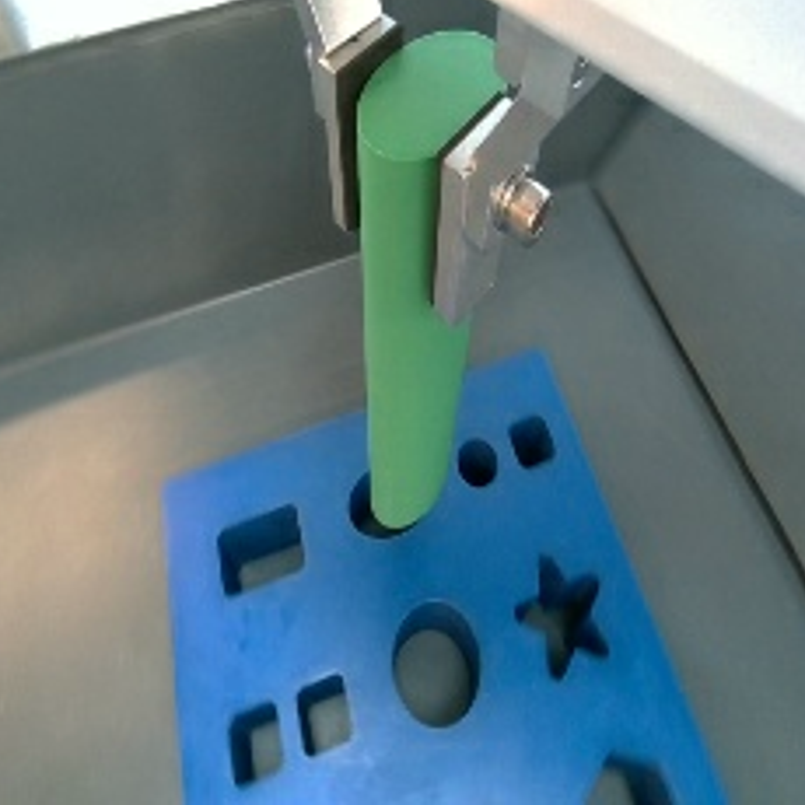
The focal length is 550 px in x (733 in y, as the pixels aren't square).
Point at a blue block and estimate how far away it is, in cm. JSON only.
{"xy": [519, 565], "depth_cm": 27.9}
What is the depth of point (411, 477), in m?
0.21
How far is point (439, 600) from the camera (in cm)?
27.2
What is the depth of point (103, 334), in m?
0.40
